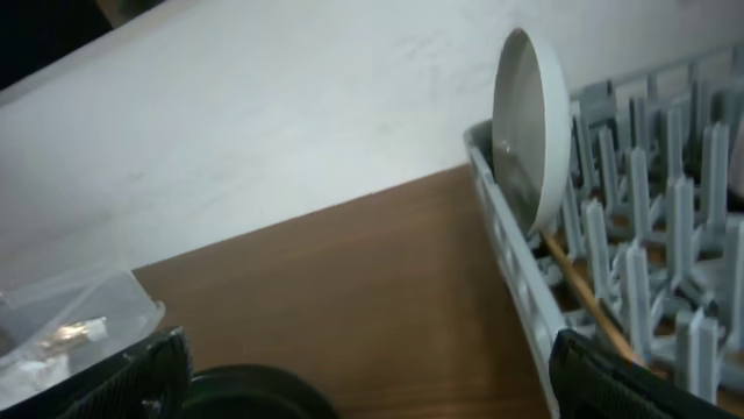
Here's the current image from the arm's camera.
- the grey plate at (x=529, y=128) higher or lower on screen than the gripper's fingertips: higher
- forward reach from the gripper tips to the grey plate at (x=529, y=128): 30.2 cm
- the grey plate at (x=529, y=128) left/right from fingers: 15.7 cm right
